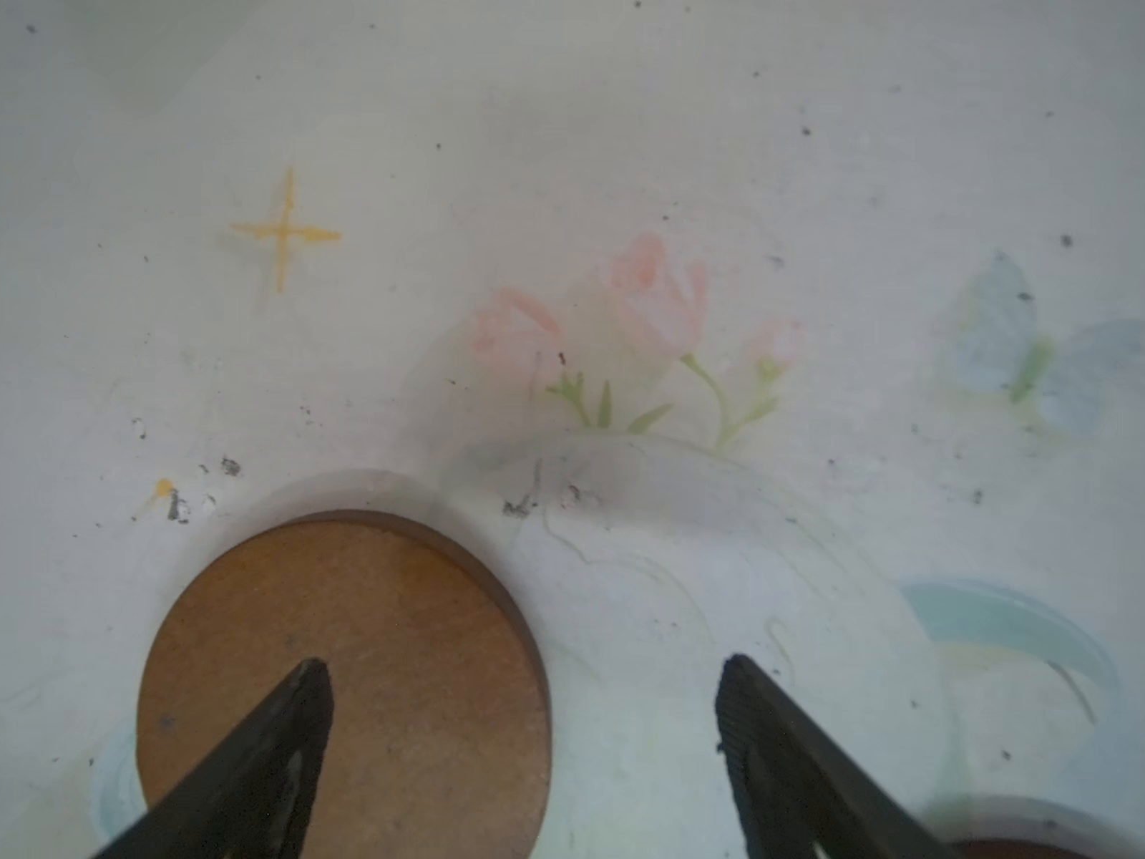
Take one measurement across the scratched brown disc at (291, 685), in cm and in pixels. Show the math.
Actual size: about 10.6 cm
Edges: (142, 685), (544, 685)
Apparent size = 544 - 142 = 402 px
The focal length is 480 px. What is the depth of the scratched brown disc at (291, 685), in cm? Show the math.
Distance from the camera = focal length * actual size / apparent size = 480 * 10.6 / 402 = 12.7 cm
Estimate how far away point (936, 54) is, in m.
0.12
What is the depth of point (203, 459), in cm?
13.6
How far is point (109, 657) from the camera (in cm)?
14.0
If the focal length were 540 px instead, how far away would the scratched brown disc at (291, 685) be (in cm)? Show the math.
Distance from the camera = focal length * actual size / apparent size = 540 * 10.6 / 402 = 14.2 cm
